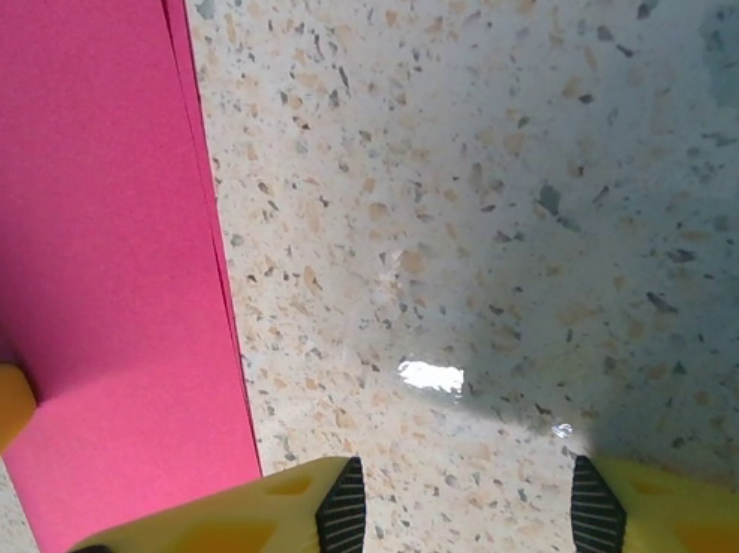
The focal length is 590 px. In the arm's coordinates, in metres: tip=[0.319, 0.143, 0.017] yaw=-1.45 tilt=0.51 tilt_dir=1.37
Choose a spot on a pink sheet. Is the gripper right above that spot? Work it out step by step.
Pink sheet: pixel (102, 273)
Spot straight below the gripper: (497, 449)
Error right in the picture ≈ -0.105 m
Error up in the picture ≈ 0.019 m
Picture right, in the arm's axes = (cos(yaw), sin(yaw)) = (cos(-1.45), sin(-1.45)) = (0.121, -0.993)
Picture up, in the arm's axes = (-sin(yaw), cos(yaw)) = (0.993, 0.121)
Move = error right · picture right + error up · picture up = -0.105 · (0.121, -0.993) + 0.019 · (0.993, 0.121) = (0.006, 0.107) m
Goal = tip + move = (0.319, 0.143) + (0.006, 0.107) = (0.325, 0.250) m
Length of the move = √(0.006² + 0.107²) = 0.107 m
Lined up (within 0.02 m)? 0.107 ≥ 0.02, so no
